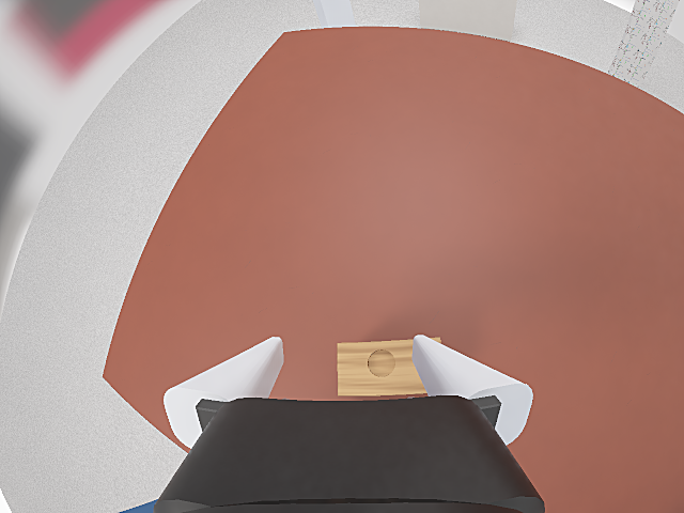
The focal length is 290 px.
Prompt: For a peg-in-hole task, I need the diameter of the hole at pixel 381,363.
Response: 0.7 inches

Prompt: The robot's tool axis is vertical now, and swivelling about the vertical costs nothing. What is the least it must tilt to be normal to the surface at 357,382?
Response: 0°

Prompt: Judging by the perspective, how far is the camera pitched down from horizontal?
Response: 66°

